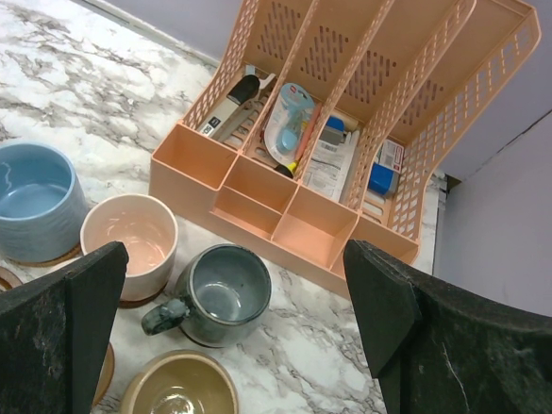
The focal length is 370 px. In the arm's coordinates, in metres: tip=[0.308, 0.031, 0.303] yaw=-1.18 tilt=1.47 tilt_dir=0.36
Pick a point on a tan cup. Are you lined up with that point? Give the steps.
Tan cup: at (133, 219)
Spot straight below the gripper: (178, 350)
Offset right in the picture ≈ -0.056 m
Offset up in the picture ≈ 0.138 m
Picture right, in the arm's axes = (cos(yaw), sin(yaw)) = (cos(-1.18), sin(-1.18)) = (0.381, -0.925)
Picture up, in the arm's axes = (-sin(yaw), cos(yaw)) = (0.925, 0.381)
Move = offset right × picture right + offset up × picture up = -0.056 × (0.381, -0.925) + 0.138 × (0.925, 0.381) = (0.106, 0.104) m
Goal = tip + move = (0.308, 0.031) + (0.106, 0.104) = (0.414, 0.135) m
Distance to move = √(0.106² + 0.104²) = 0.148 m
Lined up (within 0.02 m)? 0.148 ≥ 0.02, so no
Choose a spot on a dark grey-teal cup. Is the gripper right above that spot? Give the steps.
Dark grey-teal cup: at (219, 303)
Spot straight below the gripper: (178, 350)
Offset right in the picture ≈ 0.050 m
Offset up in the picture ≈ 0.070 m
Picture right, in the arm's axes = (cos(yaw), sin(yaw)) = (cos(-1.18), sin(-1.18)) = (0.381, -0.925)
Picture up, in the arm's axes = (-sin(yaw), cos(yaw)) = (0.925, 0.381)
Move = offset right × picture right + offset up × picture up = 0.050 × (0.381, -0.925) + 0.070 × (0.925, 0.381) = (0.084, -0.020) m
Goal = tip + move = (0.308, 0.031) + (0.084, -0.020) = (0.392, 0.011) m
Distance to move = √(0.084² + (-0.020)²) = 0.086 m
Lined up (within 0.02 m)? 0.086 ≥ 0.02, so no
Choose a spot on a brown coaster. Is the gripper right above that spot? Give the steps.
Brown coaster: at (127, 306)
Spot straight below the gripper: (178, 350)
Offset right in the picture ≈ -0.049 m
Offset up in the picture ≈ 0.062 m
Picture right, in the arm's axes = (cos(yaw), sin(yaw)) = (cos(-1.18), sin(-1.18)) = (0.381, -0.925)
Picture up, in the arm's axes = (-sin(yaw), cos(yaw)) = (0.925, 0.381)
Move = offset right × picture right + offset up × picture up = -0.049 × (0.381, -0.925) + 0.062 × (0.925, 0.381) = (0.039, 0.069) m
Goal = tip + move = (0.308, 0.031) + (0.039, 0.069) = (0.347, 0.100) m
Distance to move = √(0.039² + 0.069²) = 0.079 m
Lined up (within 0.02 m)? 0.079 ≥ 0.02, so no
